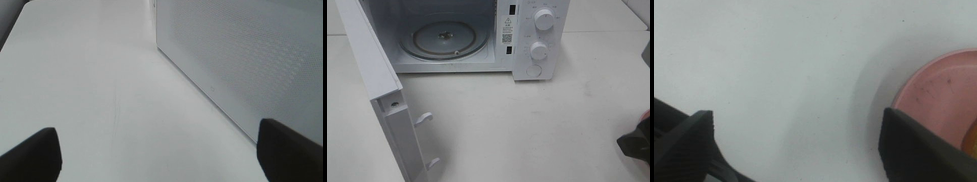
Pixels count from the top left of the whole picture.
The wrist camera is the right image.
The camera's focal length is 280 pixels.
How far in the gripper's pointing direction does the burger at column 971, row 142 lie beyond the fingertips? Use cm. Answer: 12.2 centimeters
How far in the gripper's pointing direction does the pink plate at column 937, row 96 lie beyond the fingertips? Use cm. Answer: 15.8 centimeters
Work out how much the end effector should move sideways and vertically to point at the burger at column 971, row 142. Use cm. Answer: 17.1 centimeters right and 10.3 centimeters down
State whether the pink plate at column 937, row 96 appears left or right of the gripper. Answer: right
